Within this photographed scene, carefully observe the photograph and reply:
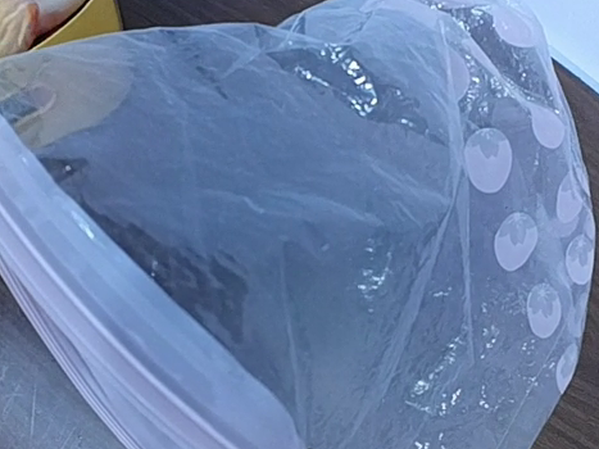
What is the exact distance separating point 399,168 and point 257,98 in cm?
11.9

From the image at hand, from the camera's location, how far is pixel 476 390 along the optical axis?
258mm

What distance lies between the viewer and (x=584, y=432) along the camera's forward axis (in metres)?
0.253

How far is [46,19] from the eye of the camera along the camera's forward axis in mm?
232

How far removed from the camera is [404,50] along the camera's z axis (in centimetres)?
32.6

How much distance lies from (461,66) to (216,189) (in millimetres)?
210

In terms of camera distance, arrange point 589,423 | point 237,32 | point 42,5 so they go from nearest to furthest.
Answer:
1. point 42,5
2. point 589,423
3. point 237,32

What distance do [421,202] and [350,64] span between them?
0.124 m

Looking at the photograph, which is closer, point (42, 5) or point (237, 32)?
point (42, 5)

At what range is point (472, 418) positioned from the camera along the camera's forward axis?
0.826ft

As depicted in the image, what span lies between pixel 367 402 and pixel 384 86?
230mm

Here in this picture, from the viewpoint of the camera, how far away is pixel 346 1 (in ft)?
1.167

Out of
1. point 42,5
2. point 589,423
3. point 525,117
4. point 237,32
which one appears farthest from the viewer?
point 237,32

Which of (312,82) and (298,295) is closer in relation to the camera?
(298,295)

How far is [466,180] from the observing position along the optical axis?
0.994 ft

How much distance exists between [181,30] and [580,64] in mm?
394

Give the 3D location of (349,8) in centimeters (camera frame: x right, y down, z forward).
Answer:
(4.4, -19.1, 35.2)

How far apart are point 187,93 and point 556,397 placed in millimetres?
356

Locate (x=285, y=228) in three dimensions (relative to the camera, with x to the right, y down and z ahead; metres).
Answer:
(-0.009, 0.003, 0.291)

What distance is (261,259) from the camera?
283 millimetres

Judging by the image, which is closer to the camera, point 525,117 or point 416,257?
point 416,257

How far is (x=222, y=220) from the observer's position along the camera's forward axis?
288 millimetres

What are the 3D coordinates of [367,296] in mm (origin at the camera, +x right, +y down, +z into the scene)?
(45, 47, 280)
